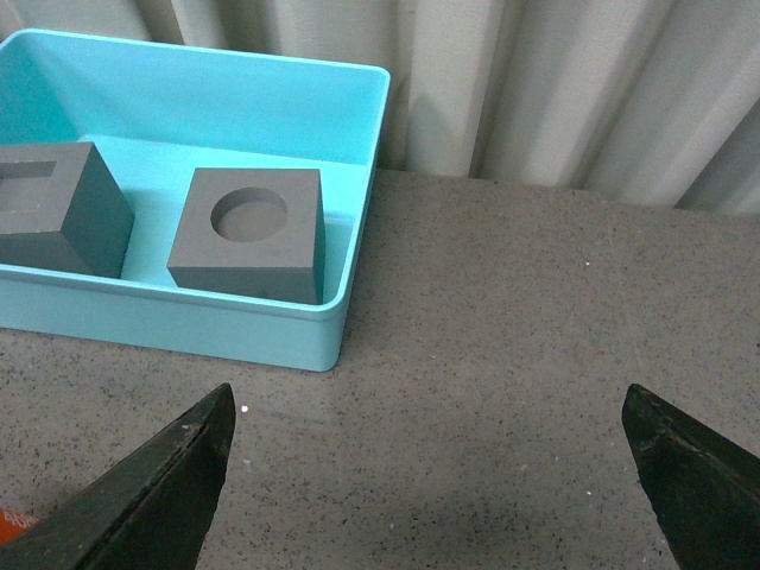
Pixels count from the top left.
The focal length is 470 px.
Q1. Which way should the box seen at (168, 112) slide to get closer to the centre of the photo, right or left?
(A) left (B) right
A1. (B)

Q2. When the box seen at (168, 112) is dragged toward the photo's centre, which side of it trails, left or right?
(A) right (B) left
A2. (B)

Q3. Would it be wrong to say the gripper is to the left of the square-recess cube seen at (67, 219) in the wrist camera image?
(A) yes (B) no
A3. (A)

